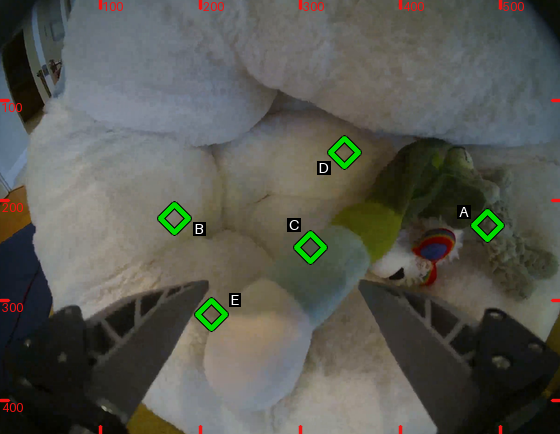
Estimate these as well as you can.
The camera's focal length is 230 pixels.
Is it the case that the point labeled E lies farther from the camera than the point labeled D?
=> No.
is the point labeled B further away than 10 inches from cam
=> No.
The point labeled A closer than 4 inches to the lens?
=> No.
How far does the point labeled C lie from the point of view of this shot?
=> 5.2 inches.
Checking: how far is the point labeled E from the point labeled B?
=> 2.8 inches.
